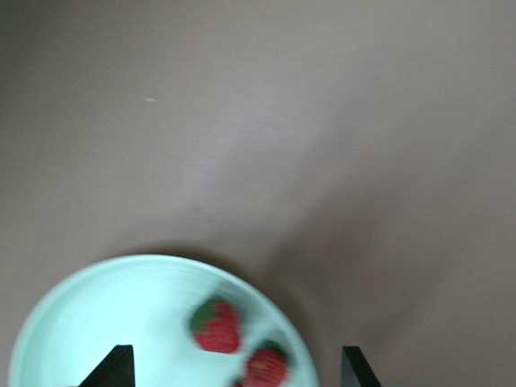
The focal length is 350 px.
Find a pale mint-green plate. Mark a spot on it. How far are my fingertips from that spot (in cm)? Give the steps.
Where the fingertips would meet: pixel (239, 353), depth: about 16.4 cm
Pale mint-green plate: pixel (88, 308), depth: about 23.6 cm
Forward = object depth - fingertip depth = 23.6 - 16.4 = 7.2 cm
Right of the fingertips: about -10.7 cm
Down from the fingertips: about -0.3 cm
Straight-line distance = sqrt(forward^2 + right^2 + down^2) = sqrt(7.2^2 + (-10.7)^2 + (-0.3)^2) = 12.9 cm
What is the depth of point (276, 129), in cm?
22.5
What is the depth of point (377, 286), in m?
0.23
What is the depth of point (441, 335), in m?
0.23
